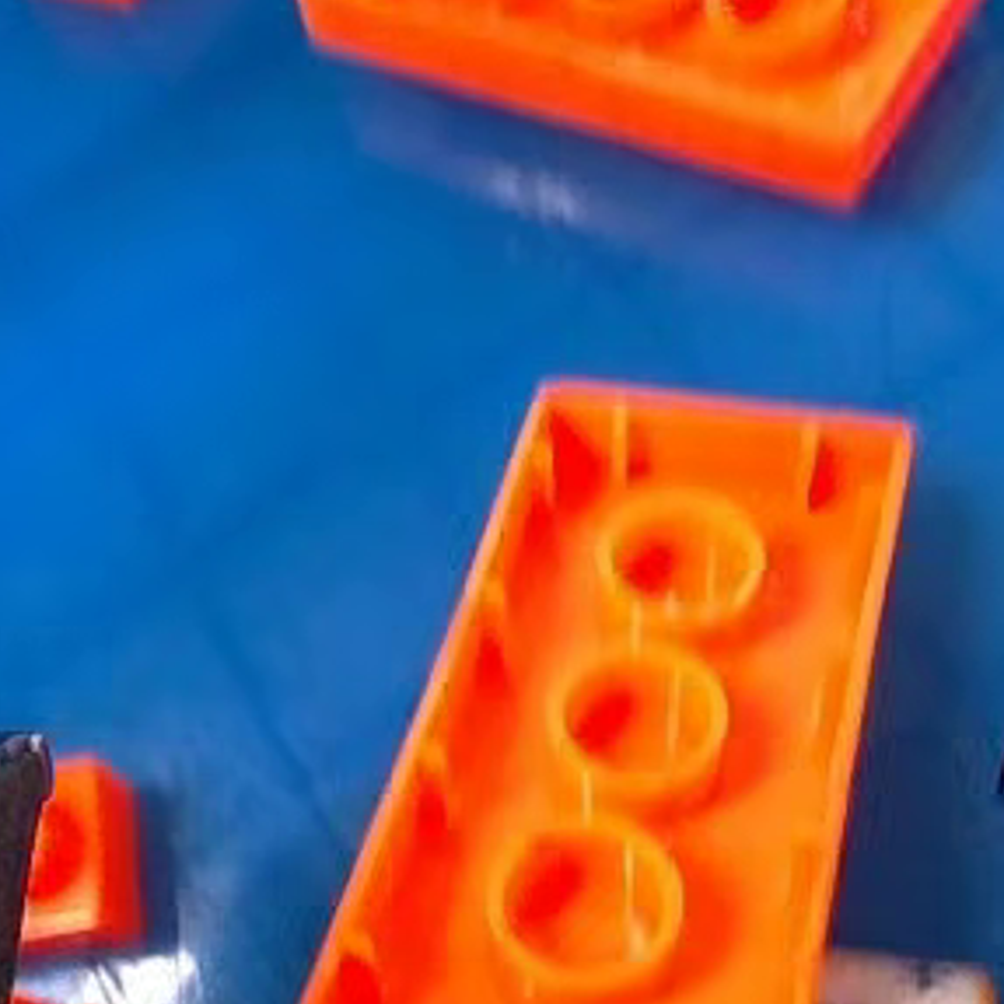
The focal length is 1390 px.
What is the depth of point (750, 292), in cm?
14.1
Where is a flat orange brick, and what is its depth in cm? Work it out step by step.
Position in the image: (613, 767)
Edges: (411, 737), (844, 817)
Span in pixels = √((844 - 411)² + (817 - 737)²) = 440 px
Actual span ≈ 3.3 cm
Distance from the camera = focal length · actual span / span in pixels = 1390 · 3.3 / 440 = 10.4 cm
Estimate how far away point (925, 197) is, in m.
0.141
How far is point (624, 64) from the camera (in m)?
0.144
